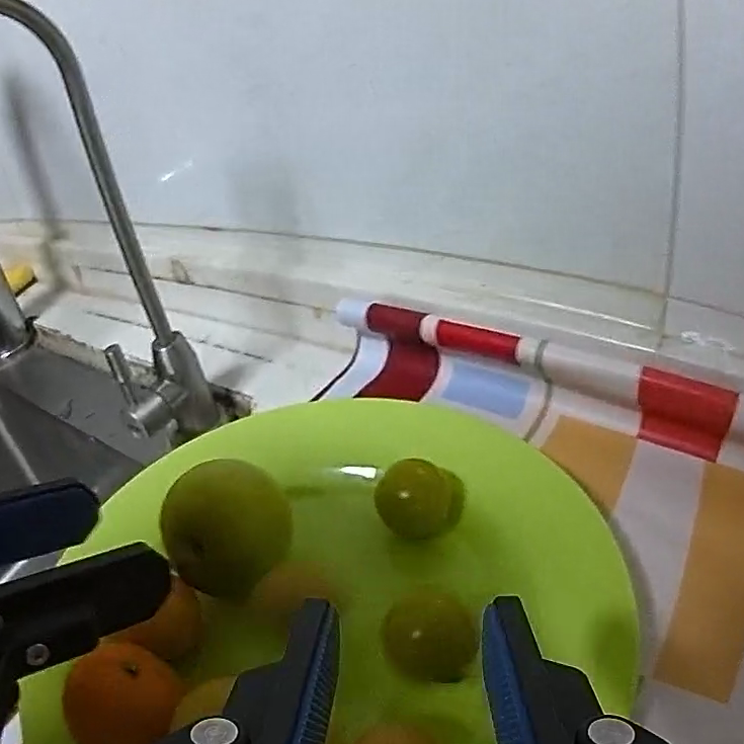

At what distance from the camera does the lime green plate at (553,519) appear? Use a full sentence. From the lens, the lime green plate at (553,519) is about 22.1 centimetres away.
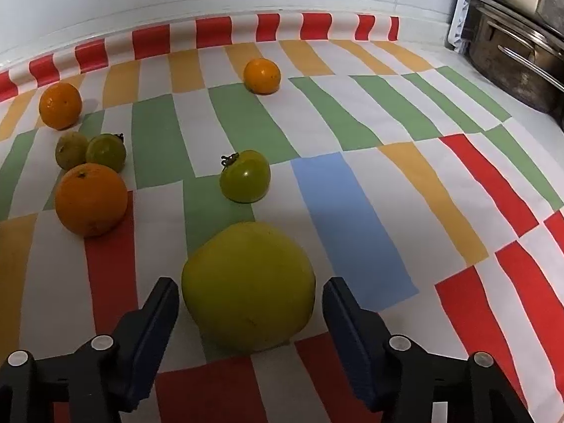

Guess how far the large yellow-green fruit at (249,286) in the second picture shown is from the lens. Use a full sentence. The large yellow-green fruit at (249,286) in the second picture shown appears at a camera distance of 9.6 centimetres.
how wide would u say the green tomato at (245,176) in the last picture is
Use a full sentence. The estimated width of the green tomato at (245,176) in the last picture is 2.8 centimetres.
